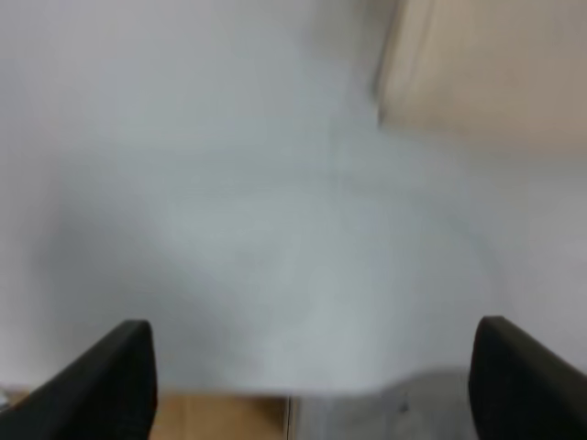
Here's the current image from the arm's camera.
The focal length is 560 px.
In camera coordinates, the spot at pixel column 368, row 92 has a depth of two hundred seventy-five millimetres.
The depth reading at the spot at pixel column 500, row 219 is three hundred two millimetres.
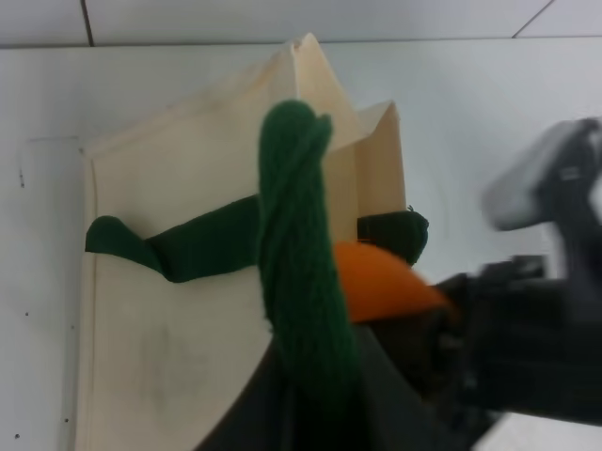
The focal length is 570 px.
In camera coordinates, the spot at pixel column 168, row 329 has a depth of four hundred forty-six millimetres.
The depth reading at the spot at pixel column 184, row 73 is five hundred three millimetres.
